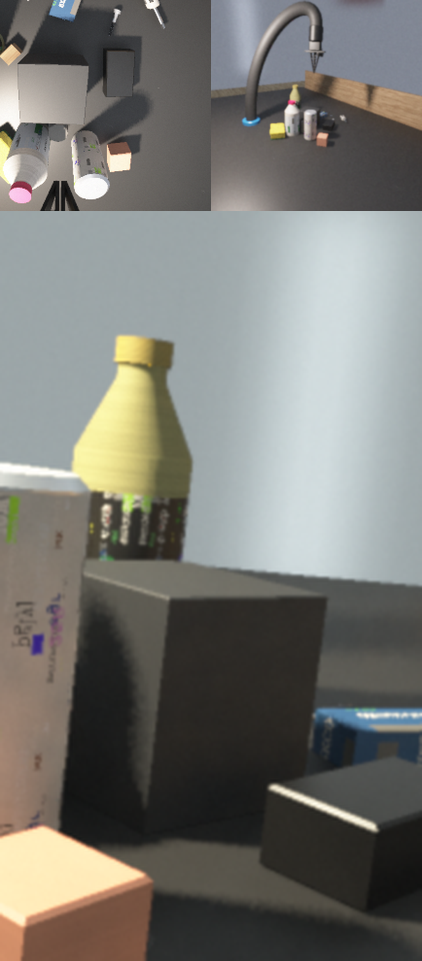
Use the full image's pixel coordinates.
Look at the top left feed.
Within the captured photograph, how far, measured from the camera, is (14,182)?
0.820 feet

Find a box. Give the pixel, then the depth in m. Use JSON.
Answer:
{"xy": [52, 88], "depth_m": 0.275}

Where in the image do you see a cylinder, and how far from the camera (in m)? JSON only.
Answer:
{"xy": [57, 131], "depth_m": 0.337}

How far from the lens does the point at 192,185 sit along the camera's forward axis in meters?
0.536

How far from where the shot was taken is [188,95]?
1.387 feet

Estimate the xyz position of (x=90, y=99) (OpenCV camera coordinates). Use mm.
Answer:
(-28, -10, 388)

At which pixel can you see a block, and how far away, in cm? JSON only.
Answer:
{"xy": [118, 72], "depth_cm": 34.6}

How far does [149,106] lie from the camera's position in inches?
16.37

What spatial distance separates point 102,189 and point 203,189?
403 millimetres

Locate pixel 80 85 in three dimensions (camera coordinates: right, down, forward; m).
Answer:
(-0.033, -0.026, 0.280)

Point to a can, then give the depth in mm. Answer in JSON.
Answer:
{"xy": [88, 166], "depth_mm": 306}

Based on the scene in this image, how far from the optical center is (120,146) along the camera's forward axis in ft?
1.384

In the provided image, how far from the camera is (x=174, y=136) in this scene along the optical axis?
456 mm

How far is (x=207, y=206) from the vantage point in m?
0.598

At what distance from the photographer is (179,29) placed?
36.8 cm
